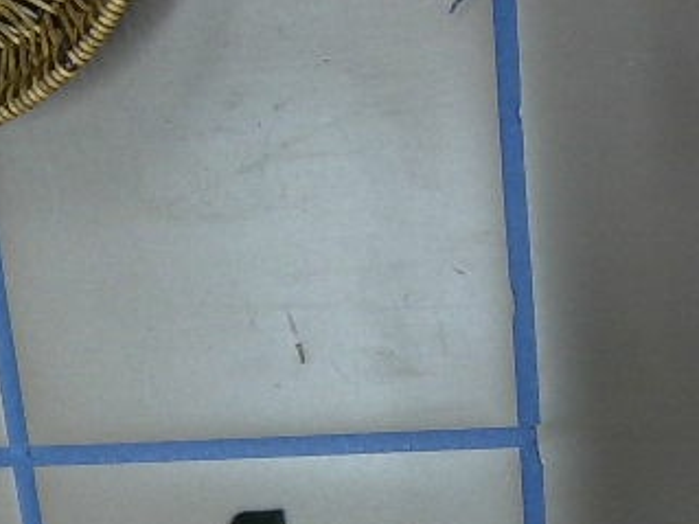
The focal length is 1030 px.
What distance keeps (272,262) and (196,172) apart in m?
0.05

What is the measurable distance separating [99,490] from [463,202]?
8.84 inches

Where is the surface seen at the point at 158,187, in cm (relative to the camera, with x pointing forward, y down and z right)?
(47.0, -3.3, -8.3)

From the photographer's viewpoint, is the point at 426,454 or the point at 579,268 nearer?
the point at 579,268

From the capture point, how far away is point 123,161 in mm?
470

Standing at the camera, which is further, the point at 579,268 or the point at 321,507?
the point at 321,507

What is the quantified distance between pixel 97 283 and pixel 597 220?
0.745ft

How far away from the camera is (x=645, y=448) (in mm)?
455

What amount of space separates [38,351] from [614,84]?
0.29m

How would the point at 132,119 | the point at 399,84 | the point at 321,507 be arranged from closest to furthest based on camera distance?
the point at 399,84 < the point at 132,119 < the point at 321,507

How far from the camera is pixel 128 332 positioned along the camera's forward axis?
0.49m

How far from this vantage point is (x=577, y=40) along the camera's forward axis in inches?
16.34

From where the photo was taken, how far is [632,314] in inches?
17.34

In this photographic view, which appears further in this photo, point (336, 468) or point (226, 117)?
point (336, 468)

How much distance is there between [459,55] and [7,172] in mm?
209

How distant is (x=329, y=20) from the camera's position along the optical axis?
0.43 meters

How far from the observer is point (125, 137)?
1.530ft

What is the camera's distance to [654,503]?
0.46 meters

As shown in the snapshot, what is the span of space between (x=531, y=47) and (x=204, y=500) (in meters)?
0.26

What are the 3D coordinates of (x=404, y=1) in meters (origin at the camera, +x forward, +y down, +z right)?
(0.426, -0.109, 0.023)

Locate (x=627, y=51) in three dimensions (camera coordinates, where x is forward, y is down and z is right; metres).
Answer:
(0.412, -0.088, 0.115)

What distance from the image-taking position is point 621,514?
46.6 cm

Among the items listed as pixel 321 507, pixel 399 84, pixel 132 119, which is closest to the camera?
pixel 399 84
